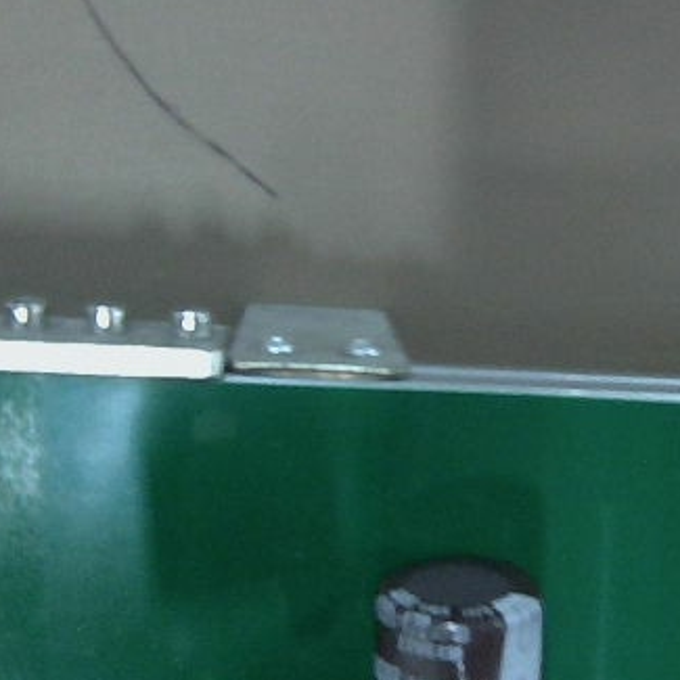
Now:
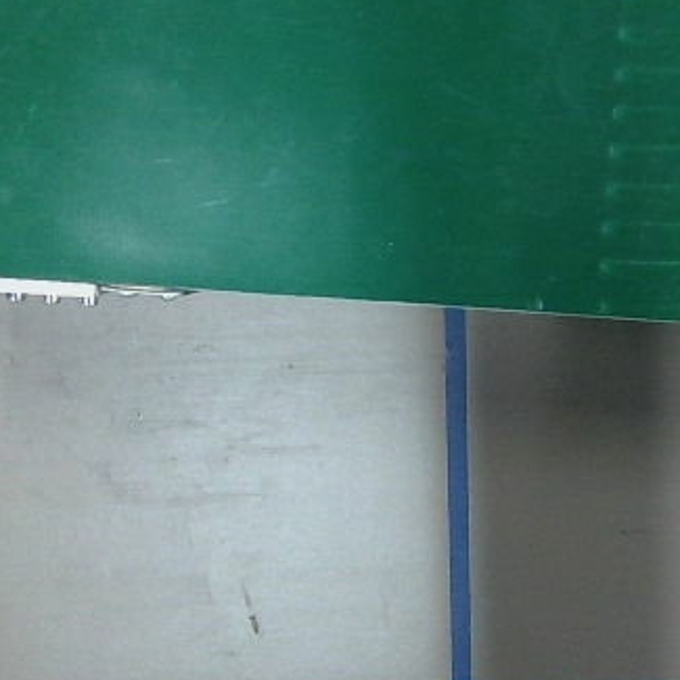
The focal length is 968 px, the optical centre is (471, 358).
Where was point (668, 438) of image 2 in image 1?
out of view
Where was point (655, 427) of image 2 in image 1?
out of view
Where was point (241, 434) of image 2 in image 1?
out of view
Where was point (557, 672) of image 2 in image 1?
out of view
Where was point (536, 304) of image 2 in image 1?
out of view
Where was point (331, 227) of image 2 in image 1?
out of view
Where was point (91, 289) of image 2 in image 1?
out of view
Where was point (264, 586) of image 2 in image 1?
out of view
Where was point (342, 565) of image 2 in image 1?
out of view
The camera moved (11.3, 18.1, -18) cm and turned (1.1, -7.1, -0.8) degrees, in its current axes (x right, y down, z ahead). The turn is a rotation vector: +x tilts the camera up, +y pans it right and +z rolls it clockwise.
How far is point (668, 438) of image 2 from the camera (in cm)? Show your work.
Match in image 1: out of view, so can't triangulate
Depth ~ 47.2 cm
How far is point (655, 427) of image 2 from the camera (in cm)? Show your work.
Match in image 1: out of view, so can't triangulate
Depth ~ 47.1 cm
